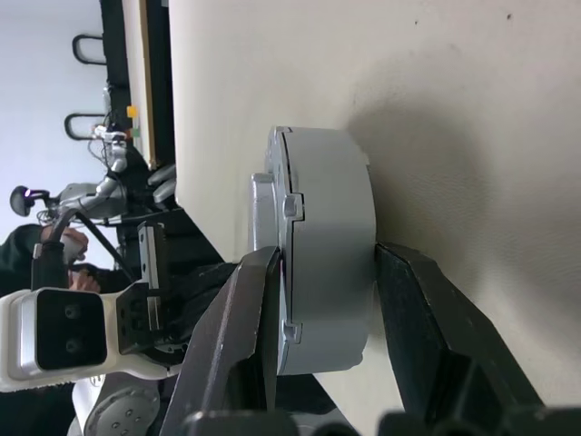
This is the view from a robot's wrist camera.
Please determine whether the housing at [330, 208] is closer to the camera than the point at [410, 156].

yep

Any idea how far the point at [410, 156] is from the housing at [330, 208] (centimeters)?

Approximately 4.5 cm.

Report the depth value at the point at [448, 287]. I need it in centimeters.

7.2 cm.

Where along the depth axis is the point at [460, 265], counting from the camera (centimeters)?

10.7 cm from the camera.

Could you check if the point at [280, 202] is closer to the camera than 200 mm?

yep

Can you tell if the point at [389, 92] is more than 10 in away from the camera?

nope

